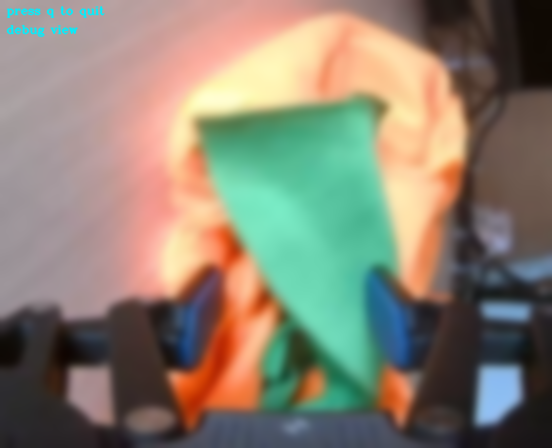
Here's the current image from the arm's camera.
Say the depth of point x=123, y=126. About 5.9 inches.
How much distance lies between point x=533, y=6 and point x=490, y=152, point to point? About 12.4 inches.
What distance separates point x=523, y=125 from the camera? About 20.6 inches.
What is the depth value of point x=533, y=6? About 10.7 inches.
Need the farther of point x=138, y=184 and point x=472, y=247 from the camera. Point x=472, y=247.
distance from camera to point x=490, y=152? About 22.3 inches.
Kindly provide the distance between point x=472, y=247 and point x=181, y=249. About 21.8 inches.
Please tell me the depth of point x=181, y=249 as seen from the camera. About 6.6 inches.
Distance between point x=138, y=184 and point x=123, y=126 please About 0.8 inches.
